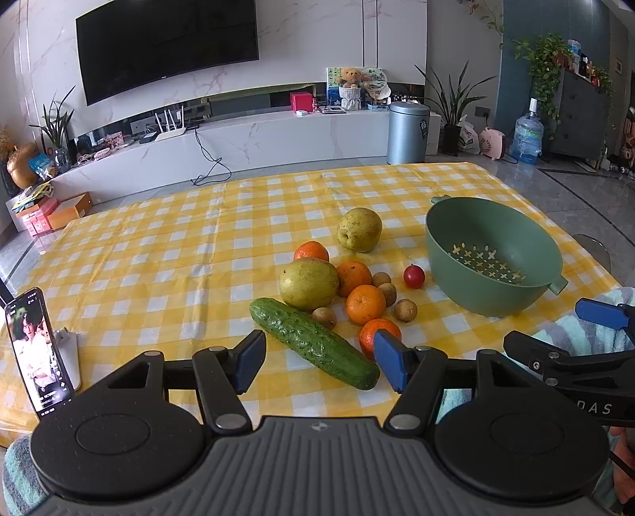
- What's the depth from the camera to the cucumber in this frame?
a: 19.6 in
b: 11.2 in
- b: 11.2 in
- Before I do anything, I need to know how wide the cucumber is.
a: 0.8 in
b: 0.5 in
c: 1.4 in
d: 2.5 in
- c: 1.4 in
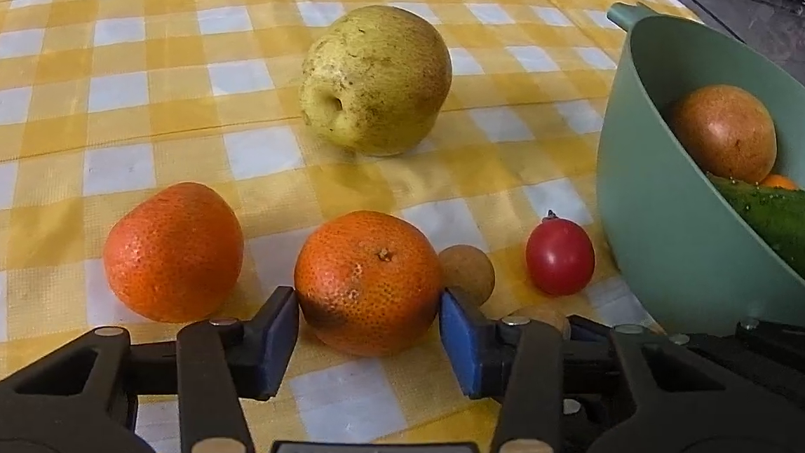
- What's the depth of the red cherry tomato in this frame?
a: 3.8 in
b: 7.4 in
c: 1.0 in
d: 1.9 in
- b: 7.4 in
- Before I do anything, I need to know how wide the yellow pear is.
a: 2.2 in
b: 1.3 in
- a: 2.2 in
